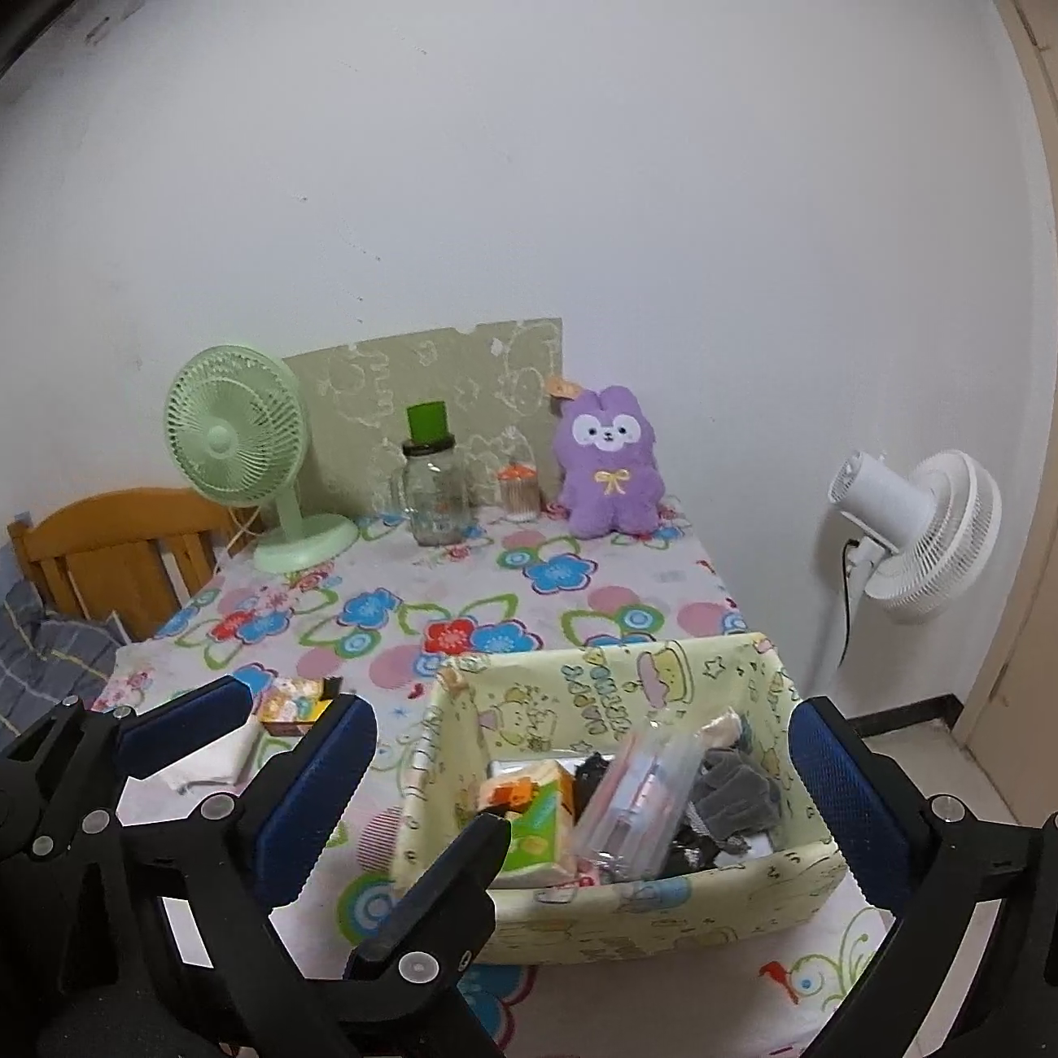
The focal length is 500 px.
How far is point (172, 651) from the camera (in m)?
0.442
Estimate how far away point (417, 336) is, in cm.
65.8
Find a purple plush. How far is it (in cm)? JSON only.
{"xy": [608, 464], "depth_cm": 63.3}
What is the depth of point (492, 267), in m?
0.620
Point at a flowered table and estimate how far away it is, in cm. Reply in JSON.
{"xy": [586, 602], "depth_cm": 51.2}
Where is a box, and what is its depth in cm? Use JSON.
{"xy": [749, 888], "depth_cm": 15.4}
